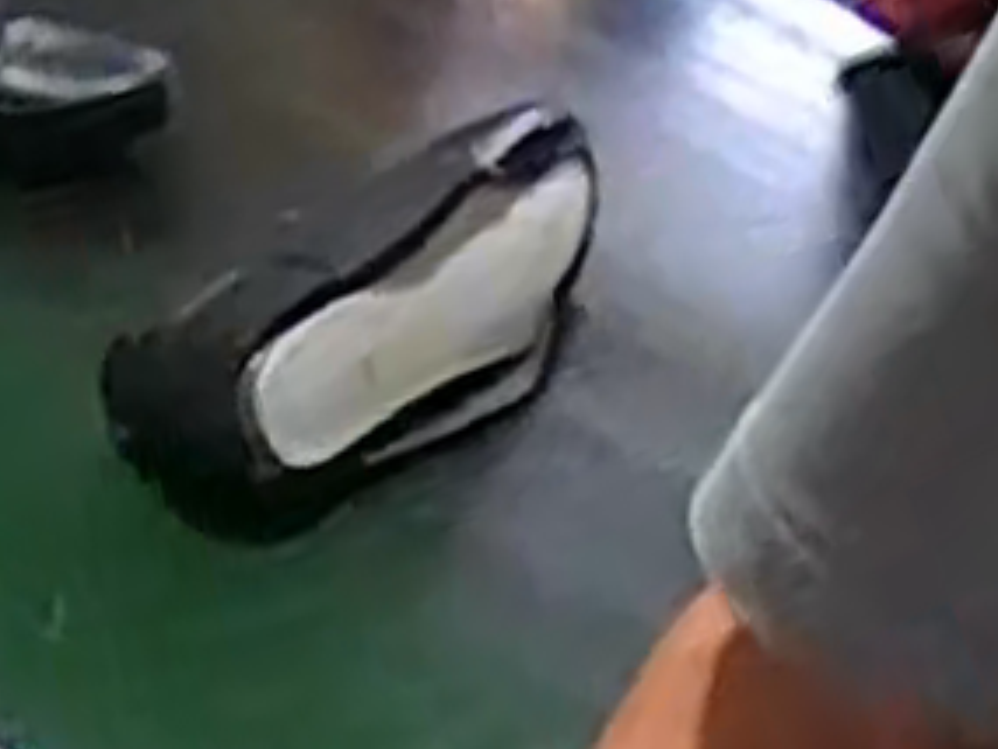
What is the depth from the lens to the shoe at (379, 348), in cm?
102.9
